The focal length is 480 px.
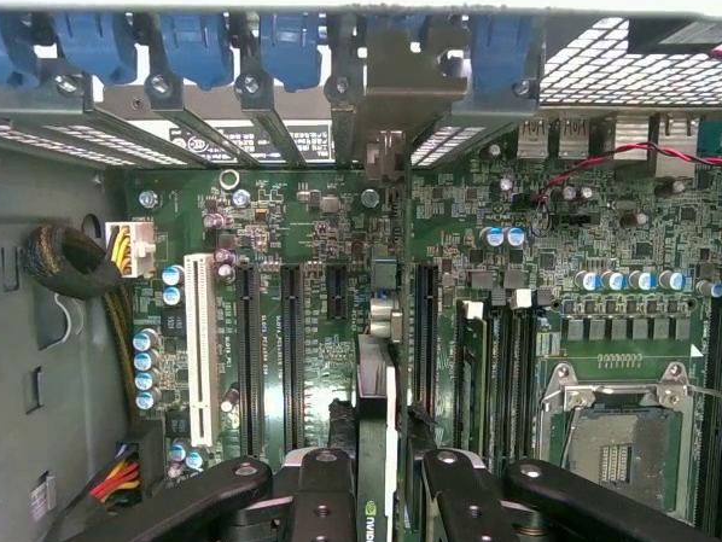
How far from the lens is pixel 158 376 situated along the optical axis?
21.8cm

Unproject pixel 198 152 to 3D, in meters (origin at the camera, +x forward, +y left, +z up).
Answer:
(0.174, 0.060, 0.044)

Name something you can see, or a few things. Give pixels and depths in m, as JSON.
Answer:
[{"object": "thin flat gpu card", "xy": [376, 401], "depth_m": 0.137}, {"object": "green motherboard", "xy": [332, 231], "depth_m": 0.218}]

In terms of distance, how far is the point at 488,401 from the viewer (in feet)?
0.74

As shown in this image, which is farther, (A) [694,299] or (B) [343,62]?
(A) [694,299]

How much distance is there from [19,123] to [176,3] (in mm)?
77

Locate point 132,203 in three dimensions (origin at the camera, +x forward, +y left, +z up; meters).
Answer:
(0.213, 0.104, 0.031)

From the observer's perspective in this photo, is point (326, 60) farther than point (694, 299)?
No

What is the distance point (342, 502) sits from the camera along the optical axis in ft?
0.28

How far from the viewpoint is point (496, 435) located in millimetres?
229

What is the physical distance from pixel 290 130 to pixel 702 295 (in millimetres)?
211

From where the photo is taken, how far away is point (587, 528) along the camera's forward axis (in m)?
0.09

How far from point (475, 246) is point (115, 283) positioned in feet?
0.50

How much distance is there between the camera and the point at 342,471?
0.10 metres

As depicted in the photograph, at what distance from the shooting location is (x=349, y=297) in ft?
0.72

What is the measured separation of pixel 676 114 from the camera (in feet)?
0.61

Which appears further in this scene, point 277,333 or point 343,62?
point 277,333
